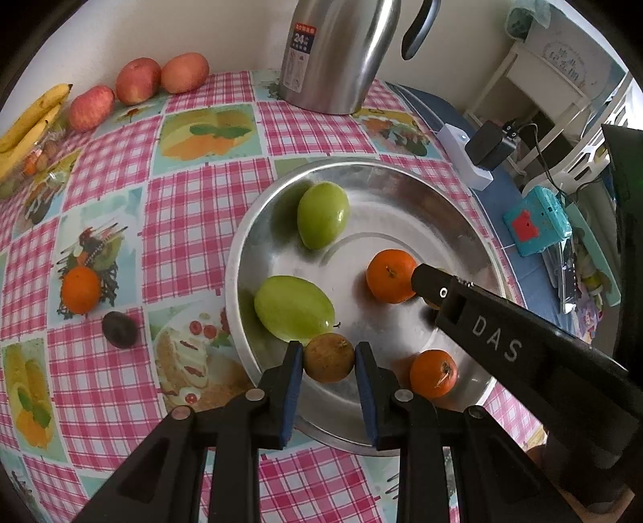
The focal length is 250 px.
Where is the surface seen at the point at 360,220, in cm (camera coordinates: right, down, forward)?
(3.0, -5.5, 21.2)

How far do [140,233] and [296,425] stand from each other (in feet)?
0.610

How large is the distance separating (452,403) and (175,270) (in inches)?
9.21

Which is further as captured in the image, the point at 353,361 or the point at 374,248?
the point at 374,248

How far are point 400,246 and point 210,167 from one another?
192 mm

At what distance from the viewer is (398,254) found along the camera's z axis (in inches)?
6.68

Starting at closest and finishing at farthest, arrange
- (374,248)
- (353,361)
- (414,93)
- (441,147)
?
(353,361)
(374,248)
(441,147)
(414,93)

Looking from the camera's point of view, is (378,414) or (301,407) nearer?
(378,414)

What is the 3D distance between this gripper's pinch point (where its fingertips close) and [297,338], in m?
0.020

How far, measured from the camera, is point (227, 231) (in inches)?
7.07

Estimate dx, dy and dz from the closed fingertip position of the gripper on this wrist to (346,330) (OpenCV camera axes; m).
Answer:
(0.015, -0.001, 0.046)

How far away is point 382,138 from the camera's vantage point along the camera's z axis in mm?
269

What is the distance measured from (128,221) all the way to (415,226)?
26.7 centimetres

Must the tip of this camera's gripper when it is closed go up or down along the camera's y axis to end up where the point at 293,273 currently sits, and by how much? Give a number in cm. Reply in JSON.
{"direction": "up", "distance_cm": 4.2}

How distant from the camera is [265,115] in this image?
237 mm

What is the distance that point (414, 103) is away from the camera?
1.133ft

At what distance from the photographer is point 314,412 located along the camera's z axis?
0.132 m

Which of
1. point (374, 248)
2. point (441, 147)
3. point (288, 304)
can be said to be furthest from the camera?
point (441, 147)

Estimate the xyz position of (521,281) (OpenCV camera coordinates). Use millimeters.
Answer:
(260, -2, 254)

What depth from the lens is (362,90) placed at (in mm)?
249

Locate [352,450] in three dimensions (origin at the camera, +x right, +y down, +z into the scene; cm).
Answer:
(1.5, 9.6, 11.7)

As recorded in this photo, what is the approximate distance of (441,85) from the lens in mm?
384

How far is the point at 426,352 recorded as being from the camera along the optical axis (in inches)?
6.58

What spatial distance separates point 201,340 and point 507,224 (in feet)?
1.298

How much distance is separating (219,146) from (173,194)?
71mm

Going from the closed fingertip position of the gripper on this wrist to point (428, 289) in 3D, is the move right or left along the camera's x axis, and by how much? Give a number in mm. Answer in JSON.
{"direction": "right", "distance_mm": 59}
